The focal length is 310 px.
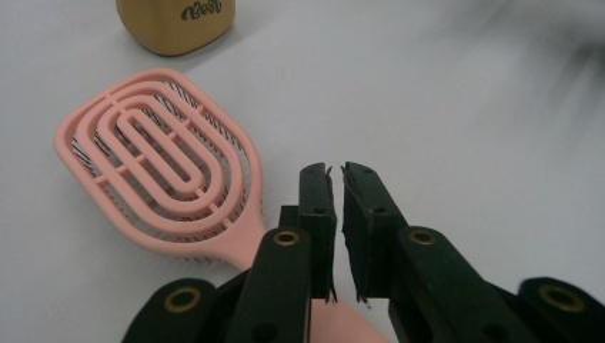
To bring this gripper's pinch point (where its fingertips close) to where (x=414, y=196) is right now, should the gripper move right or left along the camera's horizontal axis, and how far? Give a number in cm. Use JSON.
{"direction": "right", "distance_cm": 6.0}

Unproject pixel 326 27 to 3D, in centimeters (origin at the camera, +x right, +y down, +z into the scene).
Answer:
(2.0, -12.6, 27.1)

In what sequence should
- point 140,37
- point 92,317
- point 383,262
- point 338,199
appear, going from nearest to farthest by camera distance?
point 383,262 → point 92,317 → point 338,199 → point 140,37

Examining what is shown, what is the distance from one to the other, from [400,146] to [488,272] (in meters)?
0.09

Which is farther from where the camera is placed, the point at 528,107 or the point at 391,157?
the point at 528,107

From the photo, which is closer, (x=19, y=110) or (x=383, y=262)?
(x=383, y=262)

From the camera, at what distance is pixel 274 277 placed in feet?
0.19

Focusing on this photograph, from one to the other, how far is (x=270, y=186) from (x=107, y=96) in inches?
4.15

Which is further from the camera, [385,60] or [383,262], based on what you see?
[385,60]

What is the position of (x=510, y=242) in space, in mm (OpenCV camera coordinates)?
(123, 42, 183)

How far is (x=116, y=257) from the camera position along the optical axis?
157 mm

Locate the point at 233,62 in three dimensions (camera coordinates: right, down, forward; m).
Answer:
(-0.053, -0.084, 0.238)

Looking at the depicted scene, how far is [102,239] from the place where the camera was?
161 mm

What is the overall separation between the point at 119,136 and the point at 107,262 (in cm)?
6.4

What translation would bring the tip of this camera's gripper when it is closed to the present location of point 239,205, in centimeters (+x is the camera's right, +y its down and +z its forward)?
(-4.1, 0.9, 3.8)

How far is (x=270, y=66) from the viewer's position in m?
0.24

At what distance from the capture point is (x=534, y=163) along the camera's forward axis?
0.707ft

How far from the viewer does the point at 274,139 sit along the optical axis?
0.20m

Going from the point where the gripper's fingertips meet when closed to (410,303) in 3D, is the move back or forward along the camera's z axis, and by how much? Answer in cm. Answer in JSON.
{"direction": "back", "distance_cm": 4.8}

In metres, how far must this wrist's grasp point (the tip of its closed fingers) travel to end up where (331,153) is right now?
0.09

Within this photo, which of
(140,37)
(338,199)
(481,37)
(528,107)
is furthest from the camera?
(481,37)

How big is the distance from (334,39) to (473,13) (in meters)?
0.16

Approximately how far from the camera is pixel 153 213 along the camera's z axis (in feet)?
0.46

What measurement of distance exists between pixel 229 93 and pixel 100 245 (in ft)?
0.41

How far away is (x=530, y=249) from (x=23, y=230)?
0.28m

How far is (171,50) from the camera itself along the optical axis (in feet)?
0.74

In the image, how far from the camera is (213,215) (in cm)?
14.5
